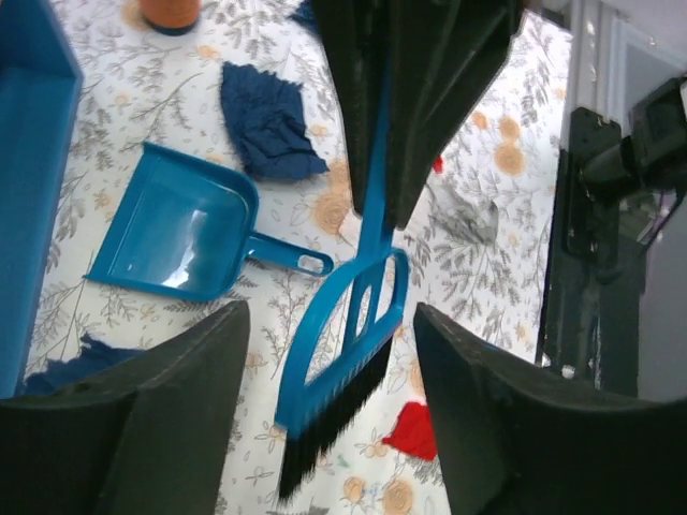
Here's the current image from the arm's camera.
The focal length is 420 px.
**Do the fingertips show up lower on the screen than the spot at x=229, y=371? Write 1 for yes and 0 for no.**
0.

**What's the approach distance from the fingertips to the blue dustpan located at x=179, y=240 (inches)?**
6 inches.

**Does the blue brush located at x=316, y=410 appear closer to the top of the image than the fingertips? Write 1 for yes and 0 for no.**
0.

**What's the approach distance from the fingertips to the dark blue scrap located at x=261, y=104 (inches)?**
11 inches.

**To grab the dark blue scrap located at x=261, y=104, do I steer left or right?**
For the dark blue scrap located at x=261, y=104, it's left.

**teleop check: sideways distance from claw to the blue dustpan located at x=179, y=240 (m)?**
About 0.13 meters left.

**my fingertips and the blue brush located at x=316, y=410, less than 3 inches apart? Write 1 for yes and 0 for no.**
1

